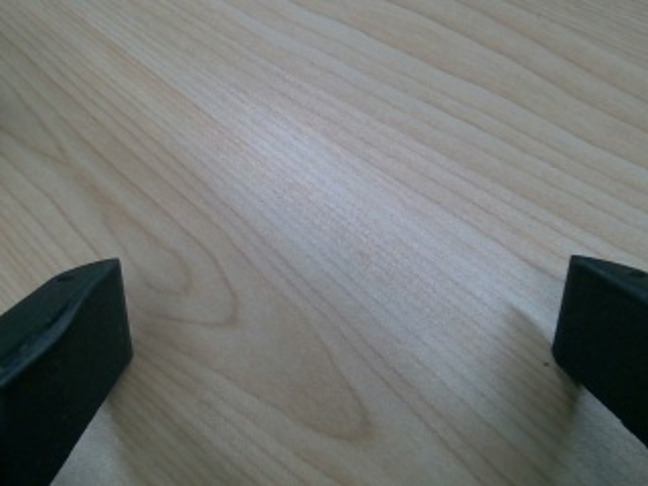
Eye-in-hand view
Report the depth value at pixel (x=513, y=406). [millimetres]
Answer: 116 millimetres.
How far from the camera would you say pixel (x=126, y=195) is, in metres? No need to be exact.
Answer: 0.14 metres.
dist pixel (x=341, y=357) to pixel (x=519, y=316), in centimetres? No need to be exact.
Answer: 5 centimetres.
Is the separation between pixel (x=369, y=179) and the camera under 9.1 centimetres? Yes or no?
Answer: No.
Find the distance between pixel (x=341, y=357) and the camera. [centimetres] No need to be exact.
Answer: 12 centimetres.
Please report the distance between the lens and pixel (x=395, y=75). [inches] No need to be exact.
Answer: 7 inches.
